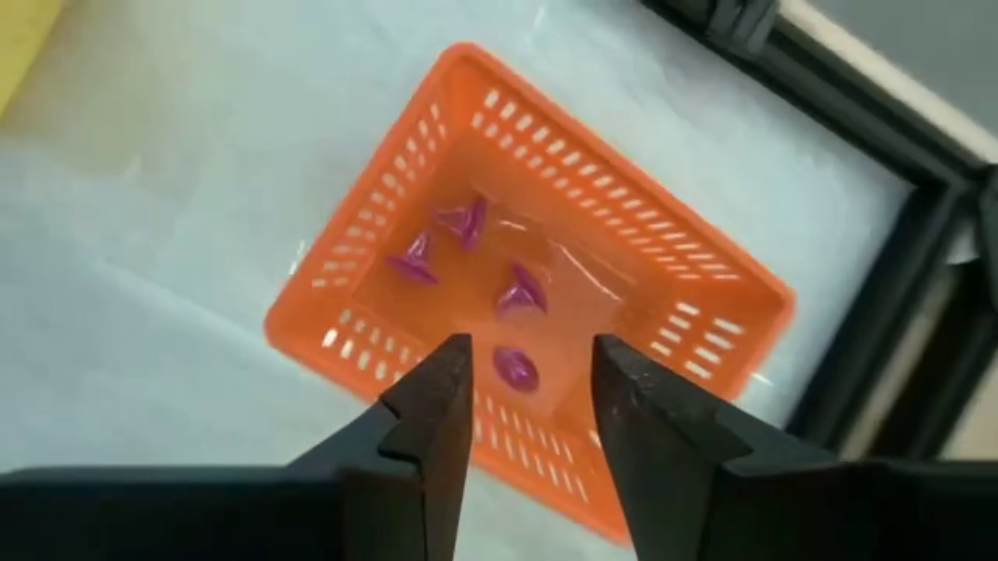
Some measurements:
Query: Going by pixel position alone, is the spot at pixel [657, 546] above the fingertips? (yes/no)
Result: No.
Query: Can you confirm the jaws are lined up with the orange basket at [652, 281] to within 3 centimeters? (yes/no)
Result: No.
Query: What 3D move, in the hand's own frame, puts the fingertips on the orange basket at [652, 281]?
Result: Right: 6.2 centimeters, down: 2.7 centimeters, forward: 12.2 centimeters.
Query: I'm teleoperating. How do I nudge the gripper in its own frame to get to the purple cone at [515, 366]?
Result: Left: 0.1 centimeters, down: 6.1 centimeters, forward: 10.3 centimeters.
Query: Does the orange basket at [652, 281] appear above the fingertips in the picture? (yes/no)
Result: Yes.
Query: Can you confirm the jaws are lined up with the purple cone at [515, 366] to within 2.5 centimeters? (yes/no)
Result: No.
